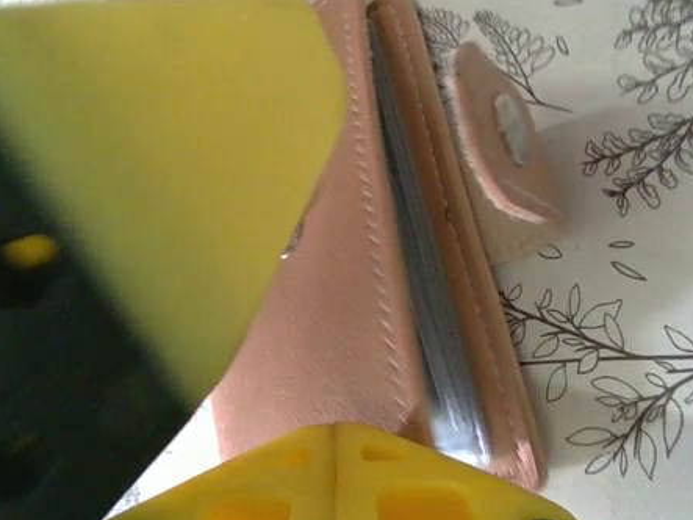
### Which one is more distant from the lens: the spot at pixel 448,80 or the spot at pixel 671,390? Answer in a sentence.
When the spot at pixel 448,80 and the spot at pixel 671,390 are compared by camera distance, the farther is the spot at pixel 448,80.

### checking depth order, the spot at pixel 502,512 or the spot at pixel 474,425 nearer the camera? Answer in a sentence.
Between the spot at pixel 502,512 and the spot at pixel 474,425, the lens is nearest to the spot at pixel 502,512.

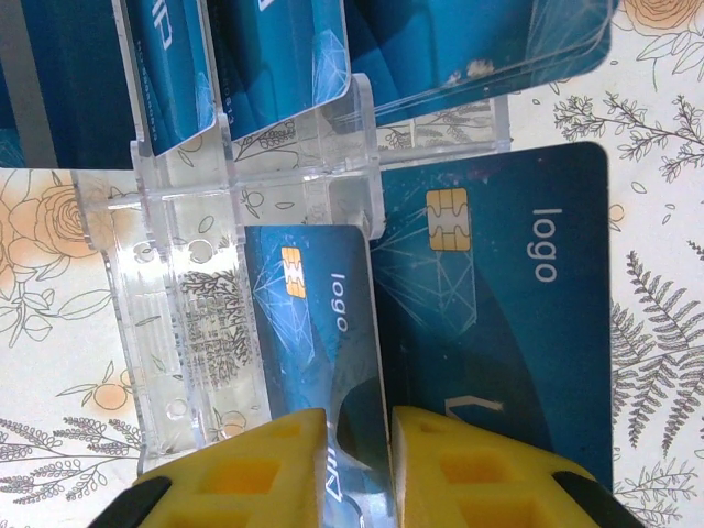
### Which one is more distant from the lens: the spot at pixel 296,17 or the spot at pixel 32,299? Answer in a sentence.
When the spot at pixel 296,17 and the spot at pixel 32,299 are compared by camera distance, the farther is the spot at pixel 32,299.

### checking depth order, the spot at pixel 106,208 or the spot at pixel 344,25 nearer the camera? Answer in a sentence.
Between the spot at pixel 106,208 and the spot at pixel 344,25, the lens is nearest to the spot at pixel 344,25.

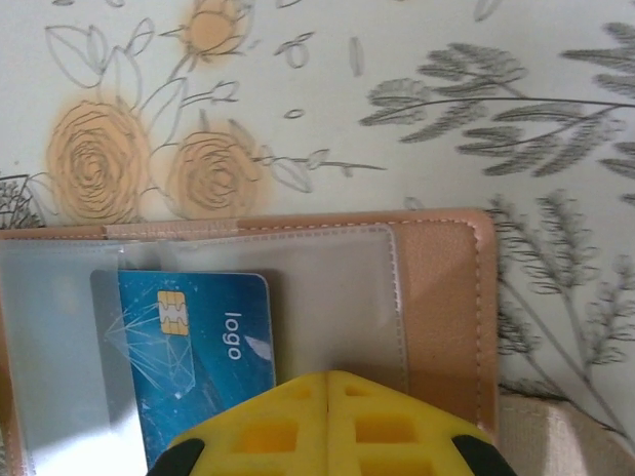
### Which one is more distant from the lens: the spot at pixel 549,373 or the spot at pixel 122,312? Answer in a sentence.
When the spot at pixel 549,373 and the spot at pixel 122,312 are compared by camera distance, the farther is the spot at pixel 122,312.

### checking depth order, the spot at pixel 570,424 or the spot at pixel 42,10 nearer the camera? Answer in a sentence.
Between the spot at pixel 570,424 and the spot at pixel 42,10, the lens is nearest to the spot at pixel 570,424.

